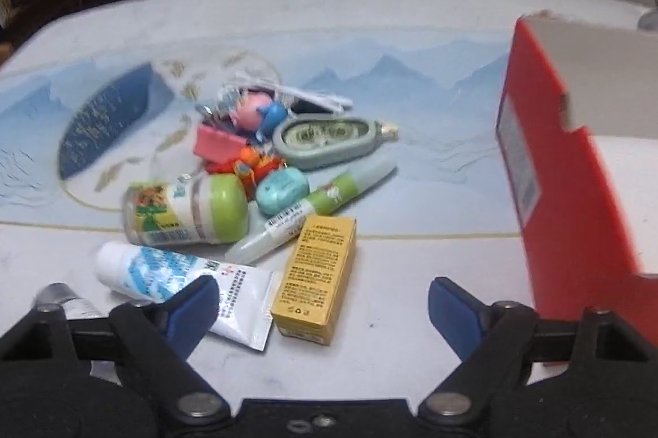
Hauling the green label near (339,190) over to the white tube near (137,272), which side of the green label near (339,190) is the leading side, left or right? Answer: left
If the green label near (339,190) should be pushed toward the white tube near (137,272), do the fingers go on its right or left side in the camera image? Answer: right
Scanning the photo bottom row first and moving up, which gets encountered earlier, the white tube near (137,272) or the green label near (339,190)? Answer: the white tube
